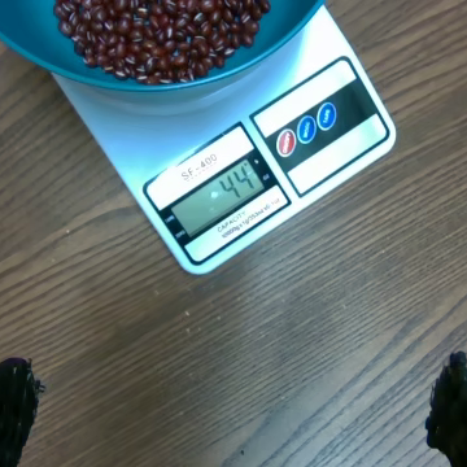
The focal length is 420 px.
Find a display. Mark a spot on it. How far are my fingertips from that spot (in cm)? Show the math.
Where the fingertips would meet: pixel (237, 383), depth ≈ 9.5 cm
Display: pixel (230, 190), depth ≈ 24.6 cm
Forward = object depth − fingertip depth = 24.6 − 9.5 = 15.1 cm
Right of the fingertips ≈ -0.6 cm
Down from the fingertips ≈ -6.0 cm
Total distance = √(forward² + right² + down²) = √(15.1² + (-0.6)² + (-6.0)²) = 16.3 cm
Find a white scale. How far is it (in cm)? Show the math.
Position in the image: (230, 153)
Opposite edges: (123, 180), (342, 34)
Apparent span = √((342 − 123)² + (180 − 34)²) = 263 px
True span ≈ 15.2 cm
Depth = focal length × true span / apparent span = 420 × 15.2 / 263 = 24.3 cm
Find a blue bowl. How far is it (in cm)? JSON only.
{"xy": [20, 20], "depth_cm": 19.0}
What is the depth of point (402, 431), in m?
0.270
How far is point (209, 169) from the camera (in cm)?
24.1
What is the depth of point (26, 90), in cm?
25.5
